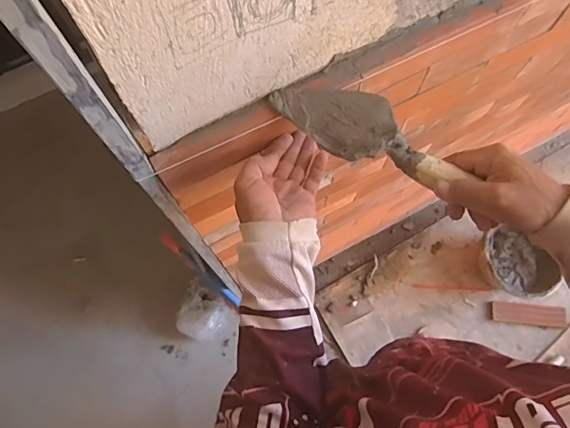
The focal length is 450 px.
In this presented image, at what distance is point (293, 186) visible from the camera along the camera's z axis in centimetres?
49.8

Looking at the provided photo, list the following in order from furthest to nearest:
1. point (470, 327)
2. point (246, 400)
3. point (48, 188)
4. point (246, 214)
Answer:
point (48, 188)
point (470, 327)
point (246, 214)
point (246, 400)

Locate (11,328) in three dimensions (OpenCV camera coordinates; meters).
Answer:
(-0.842, 0.353, 1.432)

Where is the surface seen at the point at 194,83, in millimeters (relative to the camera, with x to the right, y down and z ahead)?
(-79, -114, 401)

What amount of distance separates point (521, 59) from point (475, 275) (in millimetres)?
924

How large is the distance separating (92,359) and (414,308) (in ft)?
3.37

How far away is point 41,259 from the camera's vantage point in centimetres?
153.3

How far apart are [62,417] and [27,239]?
58.9cm

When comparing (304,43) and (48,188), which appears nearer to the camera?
(304,43)

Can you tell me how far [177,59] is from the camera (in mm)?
363

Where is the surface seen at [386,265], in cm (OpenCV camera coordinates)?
(33.4, 16.9, 147.4)

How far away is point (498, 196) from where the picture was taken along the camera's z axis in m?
0.41

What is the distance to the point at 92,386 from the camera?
1.45m

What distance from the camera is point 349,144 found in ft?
1.43

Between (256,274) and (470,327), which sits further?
(470,327)

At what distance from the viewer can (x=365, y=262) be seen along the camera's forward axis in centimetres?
147.6

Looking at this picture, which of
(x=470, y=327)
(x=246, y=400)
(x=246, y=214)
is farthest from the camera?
(x=470, y=327)

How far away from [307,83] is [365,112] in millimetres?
70

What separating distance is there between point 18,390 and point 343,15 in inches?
58.88

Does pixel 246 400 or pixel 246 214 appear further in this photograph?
pixel 246 214

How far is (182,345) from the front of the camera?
4.710ft

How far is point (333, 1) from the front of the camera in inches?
15.47

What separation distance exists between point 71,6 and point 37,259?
145.3 centimetres
